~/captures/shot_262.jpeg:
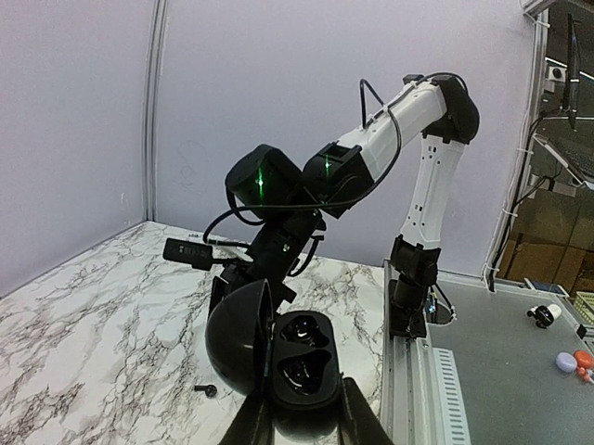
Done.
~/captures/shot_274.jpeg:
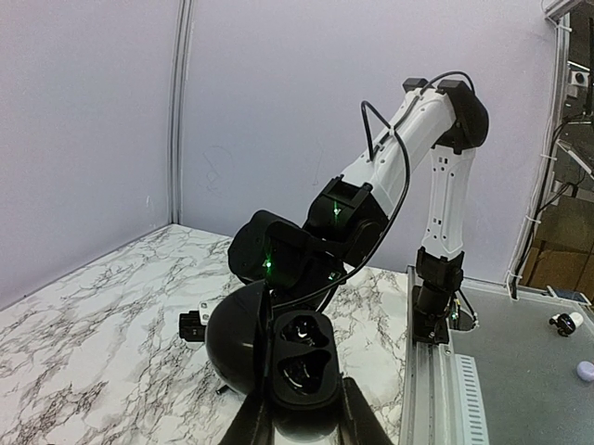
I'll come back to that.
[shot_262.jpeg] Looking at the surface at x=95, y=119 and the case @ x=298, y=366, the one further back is the surface at x=95, y=119.
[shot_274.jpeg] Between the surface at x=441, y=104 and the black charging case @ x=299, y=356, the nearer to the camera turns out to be the black charging case @ x=299, y=356.
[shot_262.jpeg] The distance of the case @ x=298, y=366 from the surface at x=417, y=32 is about 0.767 meters.
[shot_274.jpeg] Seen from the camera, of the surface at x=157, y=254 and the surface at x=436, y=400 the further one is the surface at x=157, y=254.
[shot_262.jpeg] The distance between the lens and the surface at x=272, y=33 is 0.684 meters.
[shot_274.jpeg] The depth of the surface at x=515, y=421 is 0.322 meters.
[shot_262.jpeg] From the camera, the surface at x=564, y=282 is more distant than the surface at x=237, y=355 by 2.114 meters.
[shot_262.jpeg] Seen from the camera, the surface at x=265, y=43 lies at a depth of 0.697 meters.
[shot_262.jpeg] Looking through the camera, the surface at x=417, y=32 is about 0.601 meters away.
